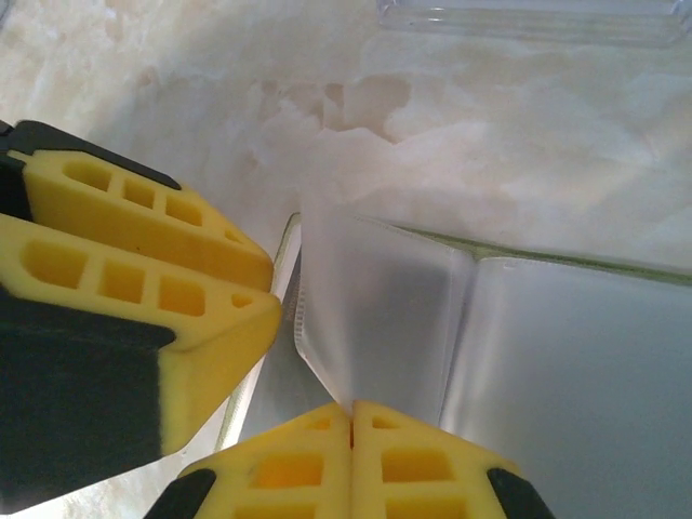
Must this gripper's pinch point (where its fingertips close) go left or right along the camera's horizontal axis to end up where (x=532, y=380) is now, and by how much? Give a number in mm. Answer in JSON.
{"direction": "right", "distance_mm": 51}

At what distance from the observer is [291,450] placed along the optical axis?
0.070 m

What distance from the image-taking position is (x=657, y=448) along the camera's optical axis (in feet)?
0.332

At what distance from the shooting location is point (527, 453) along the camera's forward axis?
0.113 metres

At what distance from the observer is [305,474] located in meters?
0.072

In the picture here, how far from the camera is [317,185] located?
0.168m

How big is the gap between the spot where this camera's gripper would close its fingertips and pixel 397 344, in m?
0.047

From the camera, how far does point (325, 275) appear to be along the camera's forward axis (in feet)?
0.507

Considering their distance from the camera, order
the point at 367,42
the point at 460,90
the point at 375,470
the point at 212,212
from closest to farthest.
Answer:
the point at 375,470
the point at 212,212
the point at 460,90
the point at 367,42

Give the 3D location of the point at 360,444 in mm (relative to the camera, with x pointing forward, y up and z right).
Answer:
(71, -30, 2)

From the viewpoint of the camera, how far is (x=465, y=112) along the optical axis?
5.79 inches

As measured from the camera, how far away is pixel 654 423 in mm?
103

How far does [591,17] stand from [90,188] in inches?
6.07

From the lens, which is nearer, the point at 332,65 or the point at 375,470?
the point at 375,470

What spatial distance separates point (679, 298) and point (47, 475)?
150mm

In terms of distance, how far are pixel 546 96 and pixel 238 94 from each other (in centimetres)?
13.7

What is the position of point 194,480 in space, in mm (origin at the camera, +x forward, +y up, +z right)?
(61, -31, -22)

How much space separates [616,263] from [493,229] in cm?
3.5

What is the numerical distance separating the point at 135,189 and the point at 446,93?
10.9 centimetres

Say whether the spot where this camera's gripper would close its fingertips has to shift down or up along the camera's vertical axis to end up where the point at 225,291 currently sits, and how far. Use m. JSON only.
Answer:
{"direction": "up", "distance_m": 0.029}

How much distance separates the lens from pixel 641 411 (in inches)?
4.12

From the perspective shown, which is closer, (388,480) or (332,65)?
(388,480)

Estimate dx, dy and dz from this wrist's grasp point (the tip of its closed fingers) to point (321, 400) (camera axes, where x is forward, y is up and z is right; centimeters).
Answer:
(5.0, -1.1, -0.9)

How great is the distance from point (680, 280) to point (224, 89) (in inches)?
7.83

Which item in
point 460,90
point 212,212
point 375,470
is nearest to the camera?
point 375,470

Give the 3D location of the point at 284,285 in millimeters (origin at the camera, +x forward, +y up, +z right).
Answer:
(163, -8, -23)

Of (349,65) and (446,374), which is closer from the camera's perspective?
(446,374)
